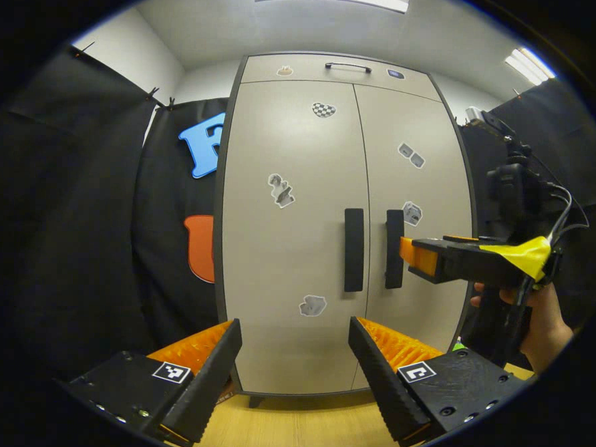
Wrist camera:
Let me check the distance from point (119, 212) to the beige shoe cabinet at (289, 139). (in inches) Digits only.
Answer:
25.6
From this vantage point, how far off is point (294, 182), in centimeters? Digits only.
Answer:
33.8
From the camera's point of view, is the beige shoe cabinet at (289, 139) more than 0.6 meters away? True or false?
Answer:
False.
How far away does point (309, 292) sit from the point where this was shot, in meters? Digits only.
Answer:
0.331
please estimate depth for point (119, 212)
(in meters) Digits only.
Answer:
0.549
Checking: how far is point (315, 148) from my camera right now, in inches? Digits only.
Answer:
13.5
